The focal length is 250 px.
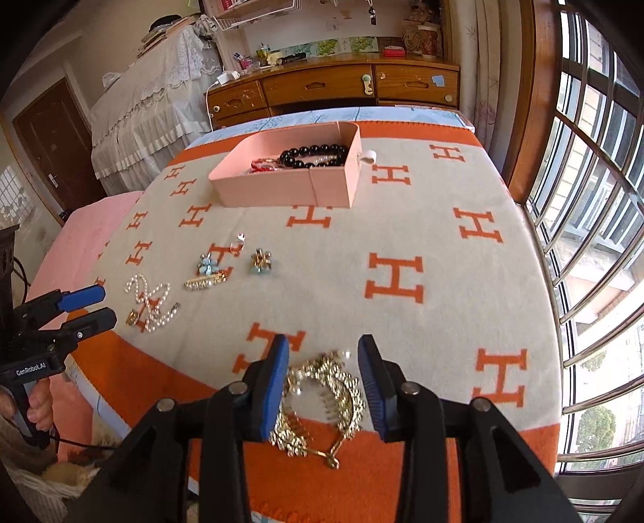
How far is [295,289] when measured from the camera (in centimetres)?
20.5

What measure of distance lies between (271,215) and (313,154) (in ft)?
0.425

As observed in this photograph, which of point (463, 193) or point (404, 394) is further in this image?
point (463, 193)

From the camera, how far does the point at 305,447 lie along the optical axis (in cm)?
13.2

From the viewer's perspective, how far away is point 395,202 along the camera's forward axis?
0.243 meters

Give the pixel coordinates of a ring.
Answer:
(237, 245)

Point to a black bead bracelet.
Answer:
(318, 155)

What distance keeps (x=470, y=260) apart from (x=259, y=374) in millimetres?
191

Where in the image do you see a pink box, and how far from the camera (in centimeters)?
[281,189], 25.0 centimeters

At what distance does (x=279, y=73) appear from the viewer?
2.537ft

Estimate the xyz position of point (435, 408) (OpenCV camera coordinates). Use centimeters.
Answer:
(3.6, 4.3, 6.6)

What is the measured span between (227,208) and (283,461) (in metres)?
0.285

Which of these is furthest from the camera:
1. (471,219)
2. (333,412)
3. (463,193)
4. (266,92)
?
(266,92)

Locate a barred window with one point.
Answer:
(595,201)

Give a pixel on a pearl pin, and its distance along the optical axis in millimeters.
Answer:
(205,280), 228 millimeters

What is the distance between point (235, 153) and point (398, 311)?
11.83 inches

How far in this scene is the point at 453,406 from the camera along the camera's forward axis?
6.8 cm

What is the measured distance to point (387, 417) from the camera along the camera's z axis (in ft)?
0.222

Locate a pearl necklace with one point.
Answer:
[151,302]

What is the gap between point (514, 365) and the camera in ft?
0.428

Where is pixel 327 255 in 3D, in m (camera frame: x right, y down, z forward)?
(0.004, -0.019, 0.219)

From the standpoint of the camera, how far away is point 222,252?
24.7 cm

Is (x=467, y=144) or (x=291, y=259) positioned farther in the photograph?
(x=467, y=144)
